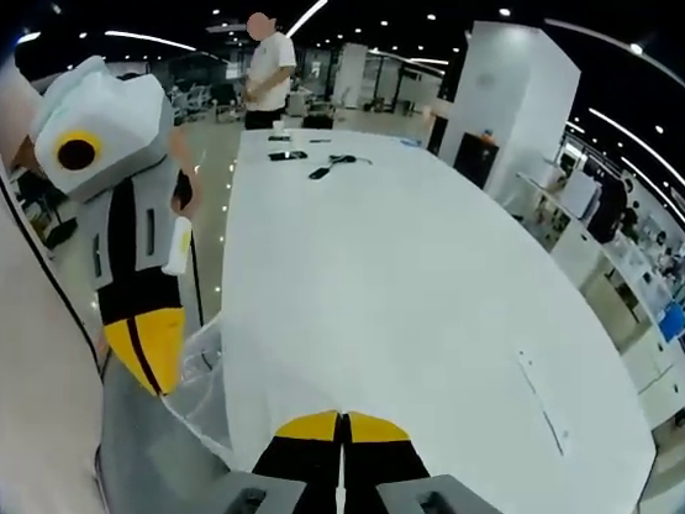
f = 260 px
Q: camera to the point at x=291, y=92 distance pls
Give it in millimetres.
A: 4585 mm
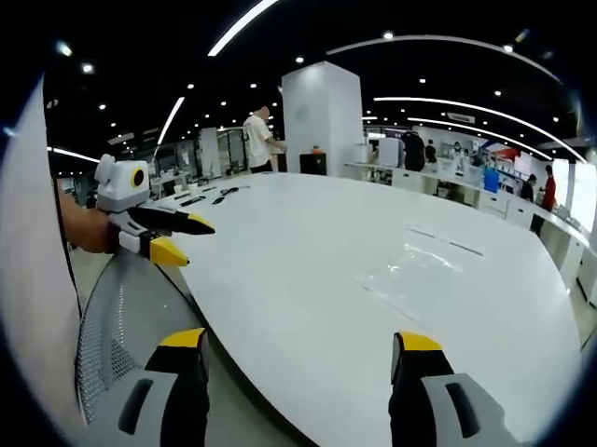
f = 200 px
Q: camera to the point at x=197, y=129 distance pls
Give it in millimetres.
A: 5387 mm
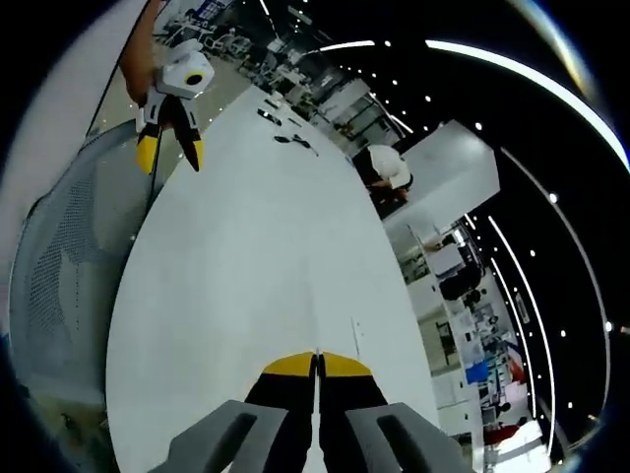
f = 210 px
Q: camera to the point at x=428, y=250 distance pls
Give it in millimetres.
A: 2580 mm
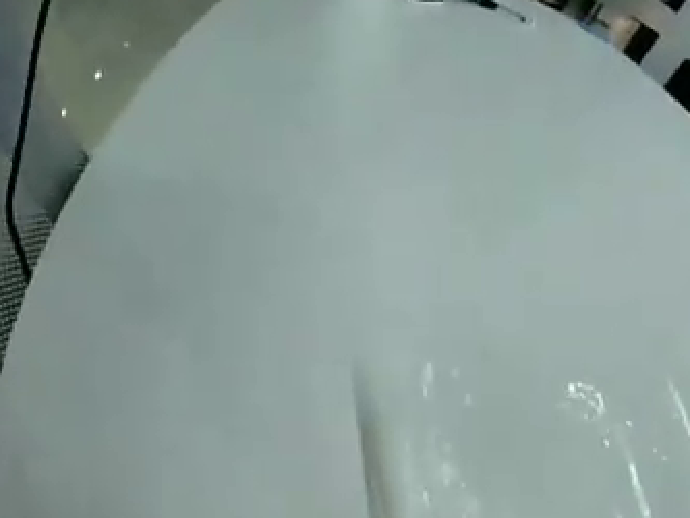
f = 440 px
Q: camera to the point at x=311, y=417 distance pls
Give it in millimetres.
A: 166 mm
